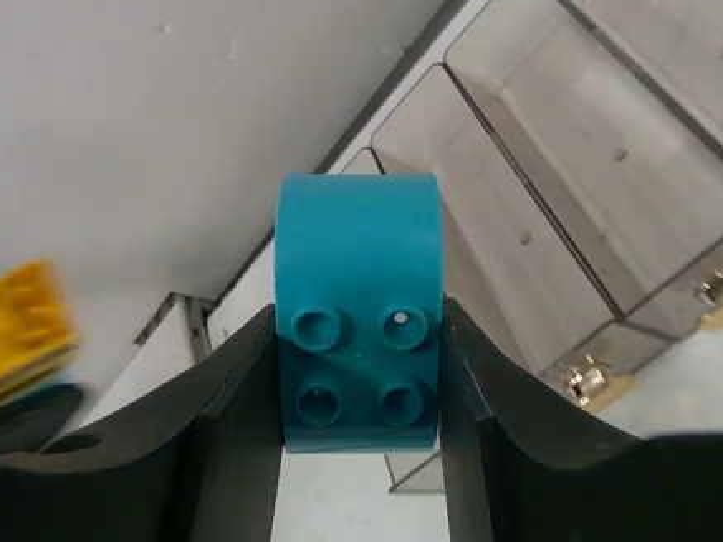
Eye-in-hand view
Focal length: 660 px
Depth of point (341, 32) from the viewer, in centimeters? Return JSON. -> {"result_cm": 60.5}
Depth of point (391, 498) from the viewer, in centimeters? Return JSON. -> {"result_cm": 45.1}
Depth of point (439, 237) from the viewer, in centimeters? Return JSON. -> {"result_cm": 12.7}
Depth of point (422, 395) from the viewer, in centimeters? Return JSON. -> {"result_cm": 13.0}
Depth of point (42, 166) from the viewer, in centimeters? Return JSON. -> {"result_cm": 59.2}
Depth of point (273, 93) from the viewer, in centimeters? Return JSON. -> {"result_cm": 62.6}
